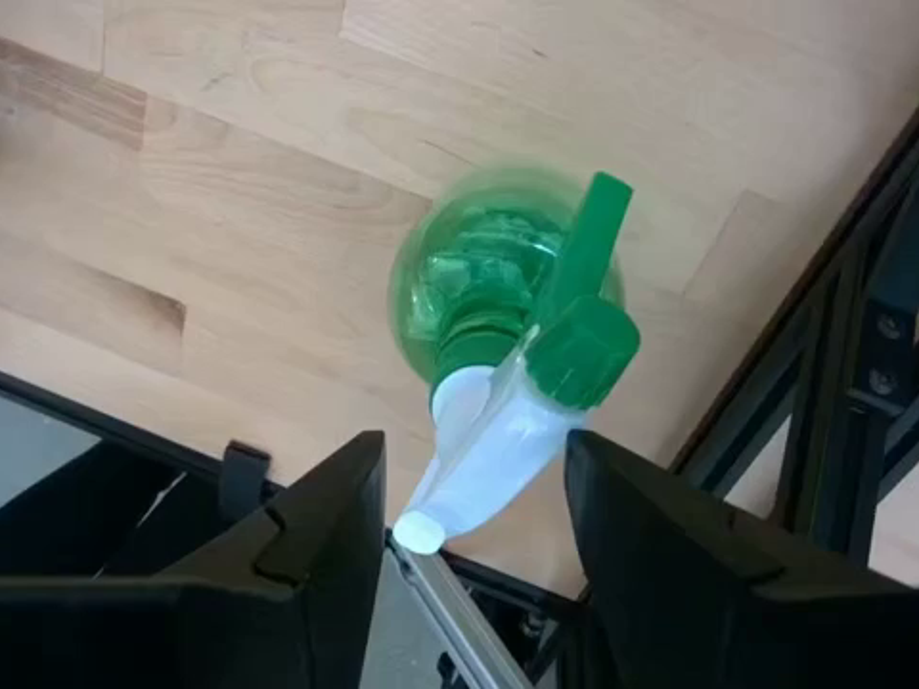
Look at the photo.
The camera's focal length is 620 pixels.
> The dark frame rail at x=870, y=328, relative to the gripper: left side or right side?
Right
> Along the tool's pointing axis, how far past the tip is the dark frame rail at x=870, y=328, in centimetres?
9.6 centimetres
